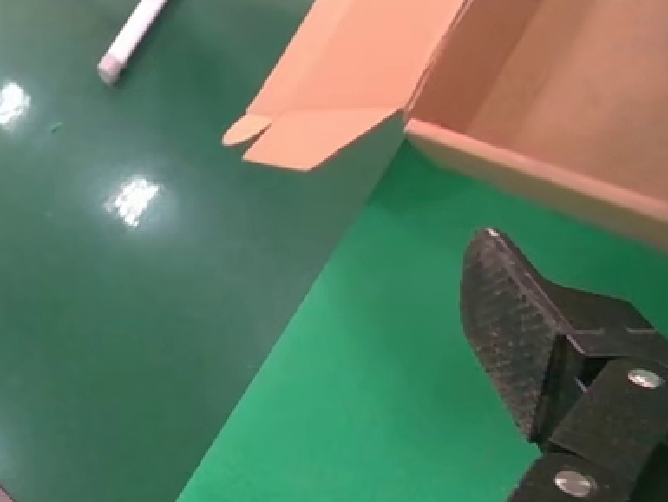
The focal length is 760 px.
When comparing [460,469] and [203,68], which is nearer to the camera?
[460,469]

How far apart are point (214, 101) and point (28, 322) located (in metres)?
0.639

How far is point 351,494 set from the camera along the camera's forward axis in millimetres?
379

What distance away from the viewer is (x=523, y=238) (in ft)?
1.246

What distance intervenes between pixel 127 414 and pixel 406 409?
1.150 meters

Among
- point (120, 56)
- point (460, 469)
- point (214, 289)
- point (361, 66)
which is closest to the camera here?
point (460, 469)

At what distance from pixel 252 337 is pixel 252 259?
0.478ft

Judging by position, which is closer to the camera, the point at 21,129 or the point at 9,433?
the point at 9,433

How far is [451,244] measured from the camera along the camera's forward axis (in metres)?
0.395

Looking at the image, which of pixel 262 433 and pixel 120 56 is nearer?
pixel 262 433

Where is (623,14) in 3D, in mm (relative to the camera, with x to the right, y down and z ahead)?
(134, -112, 384)

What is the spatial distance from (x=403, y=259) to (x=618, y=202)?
122mm

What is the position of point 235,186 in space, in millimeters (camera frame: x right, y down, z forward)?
(-195, -126, 1466)

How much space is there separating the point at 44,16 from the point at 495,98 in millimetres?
1797

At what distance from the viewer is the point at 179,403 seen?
137.8 cm

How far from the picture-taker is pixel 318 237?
1363mm

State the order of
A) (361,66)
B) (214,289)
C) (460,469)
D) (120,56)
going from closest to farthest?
(460,469) < (361,66) < (214,289) < (120,56)

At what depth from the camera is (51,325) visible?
5.136ft

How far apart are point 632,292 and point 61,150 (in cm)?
158.5

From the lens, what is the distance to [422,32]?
1.277 feet

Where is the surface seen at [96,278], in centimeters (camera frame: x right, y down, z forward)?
(-50.4, 6.1, 155.1)

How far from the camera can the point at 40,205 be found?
1691mm

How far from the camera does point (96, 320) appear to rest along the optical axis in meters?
1.517
